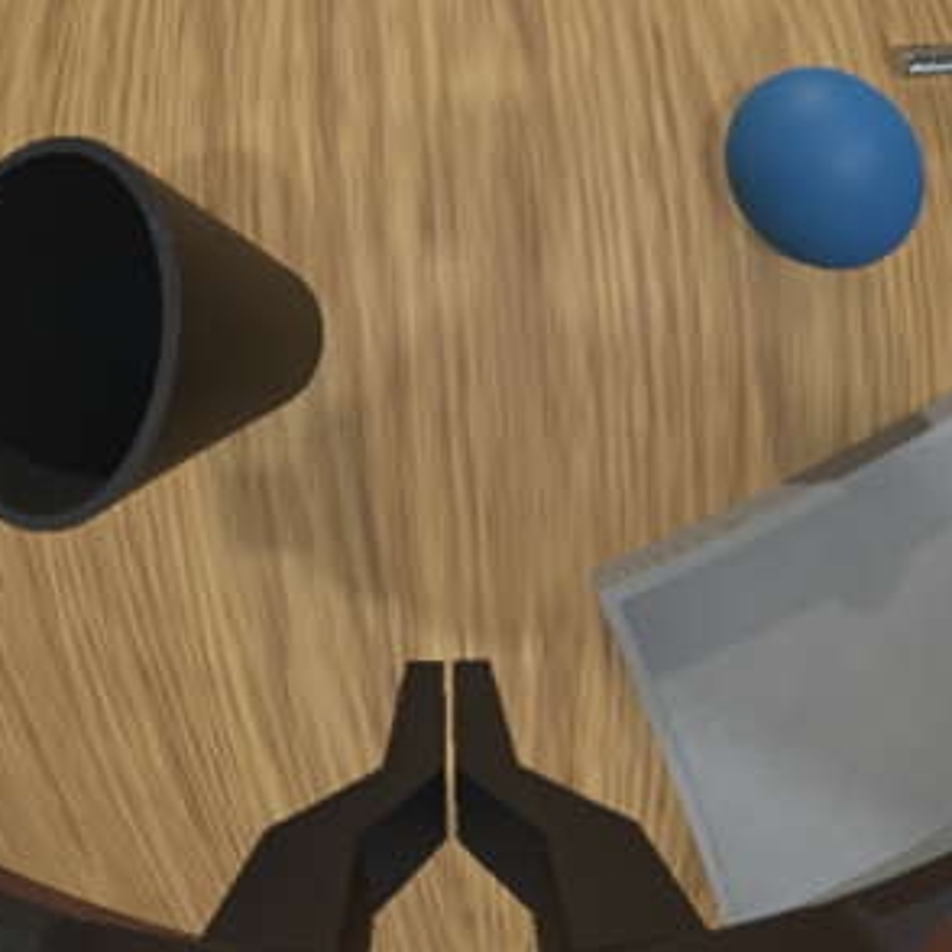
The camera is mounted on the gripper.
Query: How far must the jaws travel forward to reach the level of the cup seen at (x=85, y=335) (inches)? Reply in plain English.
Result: Looking down the gripper's axis, the fingertips are behind the cup seen at (x=85, y=335) by 1.6 inches.
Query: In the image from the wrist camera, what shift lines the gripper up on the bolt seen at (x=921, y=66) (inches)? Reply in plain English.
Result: Pointing the fingers straight at the bolt seen at (x=921, y=66) calls for a shift of 6.2 inches to the right and 7.0 inches up.
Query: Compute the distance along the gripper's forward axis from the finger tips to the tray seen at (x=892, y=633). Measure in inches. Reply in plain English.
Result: Only counting the approach direction, the tray seen at (x=892, y=633) is forward of the fingertip plane by 2.0 inches.
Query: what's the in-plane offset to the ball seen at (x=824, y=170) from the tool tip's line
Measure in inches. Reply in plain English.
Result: Before approaching the ball seen at (x=824, y=170), the arm must first move 3.3 inches to the right and 4.4 inches up.
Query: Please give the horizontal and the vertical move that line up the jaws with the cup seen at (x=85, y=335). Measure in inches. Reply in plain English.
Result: Aiming the tool tip at the cup seen at (x=85, y=335) without moving forward requires 3.7 inches to the left and 2.9 inches up.
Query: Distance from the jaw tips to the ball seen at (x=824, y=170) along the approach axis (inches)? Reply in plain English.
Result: The forward offset of the ball seen at (x=824, y=170) from the gripper's fingertips along the gripper's axis is 0.7 inches.
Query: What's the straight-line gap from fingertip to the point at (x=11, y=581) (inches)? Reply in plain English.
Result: The distance separating the point at (x=11, y=581) from the fingertips is 8.7 inches.
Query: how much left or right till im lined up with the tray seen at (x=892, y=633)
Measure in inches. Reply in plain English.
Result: The left/right displacement of the tray seen at (x=892, y=633) relative to the tool tip is 6.4 inches to the right.
